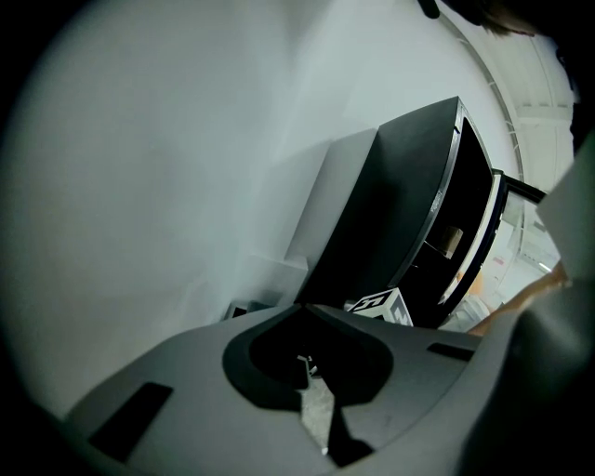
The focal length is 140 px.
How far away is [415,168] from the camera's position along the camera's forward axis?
0.267 metres

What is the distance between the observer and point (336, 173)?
51.1cm

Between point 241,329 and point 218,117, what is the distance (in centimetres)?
16.5

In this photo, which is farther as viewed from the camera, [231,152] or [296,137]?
[296,137]

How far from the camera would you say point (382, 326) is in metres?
0.065

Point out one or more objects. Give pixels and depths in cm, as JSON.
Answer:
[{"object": "dark fridge", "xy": [401, 214], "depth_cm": 29.0}]

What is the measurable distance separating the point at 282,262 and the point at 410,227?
0.424 m

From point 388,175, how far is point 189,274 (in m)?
0.506

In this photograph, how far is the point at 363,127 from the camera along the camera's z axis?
1.481ft

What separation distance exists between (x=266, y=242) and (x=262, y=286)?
196mm

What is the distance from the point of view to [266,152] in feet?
0.986

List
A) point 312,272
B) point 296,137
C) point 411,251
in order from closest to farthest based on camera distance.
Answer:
point 411,251 → point 296,137 → point 312,272

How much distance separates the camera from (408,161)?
291mm

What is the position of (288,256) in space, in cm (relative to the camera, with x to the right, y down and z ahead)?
(-4.9, 8.9, 57.7)

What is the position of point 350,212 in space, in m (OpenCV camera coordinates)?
(0.189, -0.086, 0.514)

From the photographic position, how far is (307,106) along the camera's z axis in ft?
1.158

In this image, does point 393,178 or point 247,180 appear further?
point 393,178

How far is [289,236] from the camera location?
50.4 centimetres
